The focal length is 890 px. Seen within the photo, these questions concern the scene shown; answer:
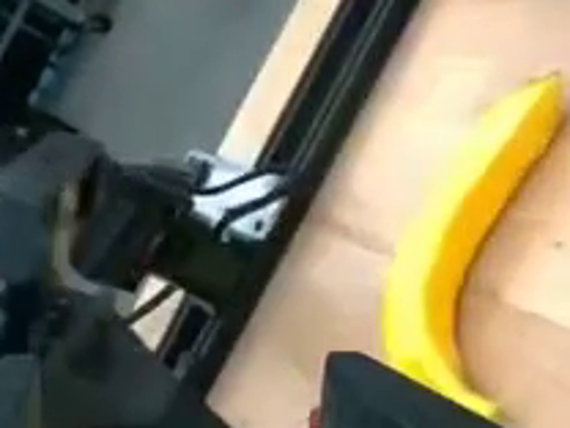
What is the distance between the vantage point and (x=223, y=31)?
10.436 ft

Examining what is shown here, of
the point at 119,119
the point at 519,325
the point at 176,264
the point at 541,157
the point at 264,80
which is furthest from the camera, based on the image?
the point at 119,119

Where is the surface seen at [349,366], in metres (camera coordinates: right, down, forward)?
(0.007, 0.017, 0.103)

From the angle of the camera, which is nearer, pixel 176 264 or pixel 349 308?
pixel 349 308

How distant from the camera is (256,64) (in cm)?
286.8

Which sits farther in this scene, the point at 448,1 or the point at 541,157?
the point at 448,1

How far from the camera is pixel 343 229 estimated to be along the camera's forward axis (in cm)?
63.3

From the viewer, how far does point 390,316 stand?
0.505 meters

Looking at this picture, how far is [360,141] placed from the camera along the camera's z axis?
0.667 meters

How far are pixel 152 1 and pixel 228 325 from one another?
3.554 meters

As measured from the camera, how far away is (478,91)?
0.591 metres

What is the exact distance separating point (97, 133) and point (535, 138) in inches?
135.81

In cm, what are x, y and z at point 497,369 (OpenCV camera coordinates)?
(10.4, 7.9, 47.7)

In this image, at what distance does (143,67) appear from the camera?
12.191 feet

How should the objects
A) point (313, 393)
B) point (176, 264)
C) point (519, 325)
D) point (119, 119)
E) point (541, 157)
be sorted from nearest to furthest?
point (519, 325), point (541, 157), point (313, 393), point (176, 264), point (119, 119)

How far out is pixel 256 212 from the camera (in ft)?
2.252

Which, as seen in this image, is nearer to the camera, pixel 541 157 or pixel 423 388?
pixel 423 388

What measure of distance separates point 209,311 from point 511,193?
25.5 centimetres

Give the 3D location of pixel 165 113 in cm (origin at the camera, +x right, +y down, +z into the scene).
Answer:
(-44.8, -37.2, 328.4)

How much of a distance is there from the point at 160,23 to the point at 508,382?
3516 millimetres

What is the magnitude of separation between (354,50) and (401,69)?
0.045 metres

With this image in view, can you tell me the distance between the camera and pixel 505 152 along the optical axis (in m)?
0.510

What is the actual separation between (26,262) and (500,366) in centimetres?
28.7
